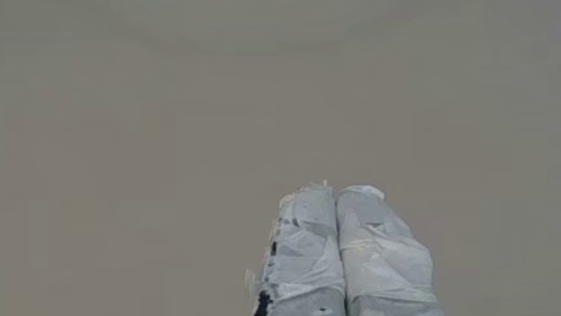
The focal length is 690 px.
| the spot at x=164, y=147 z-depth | 0.312 m |
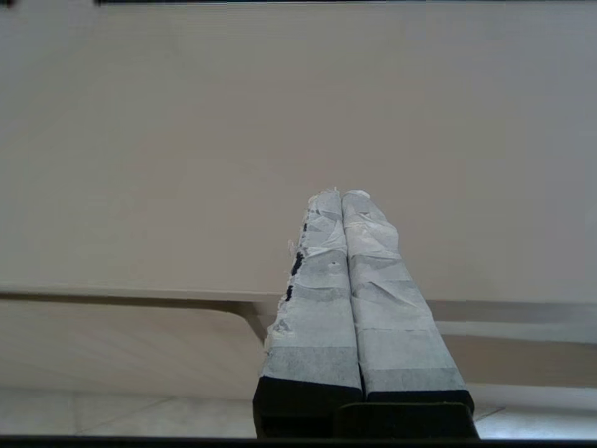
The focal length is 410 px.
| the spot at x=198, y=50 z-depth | 0.369 m |
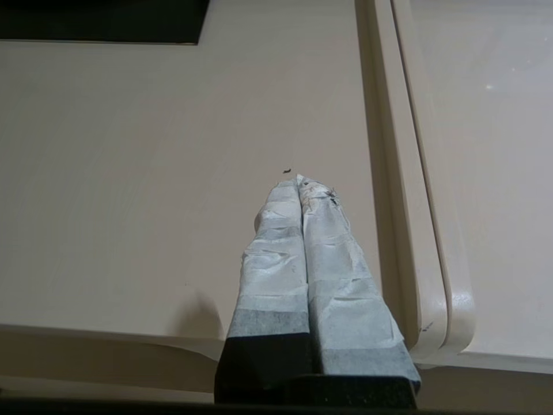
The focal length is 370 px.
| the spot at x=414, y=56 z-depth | 0.309 m |
